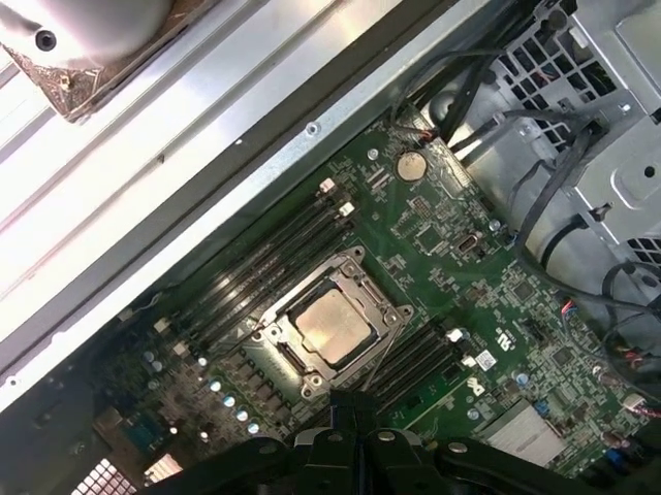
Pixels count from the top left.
Operator: Let me check the distance from pixel (622, 34) to the motherboard at (434, 259).
Robot: About 16.5 centimeters
Operator: Depth to pixel (458, 450), please.
Robot: About 10.5 centimeters
Operator: What's the distance to the motherboard at (434, 259) from the camera position?
Robot: About 29.7 centimeters
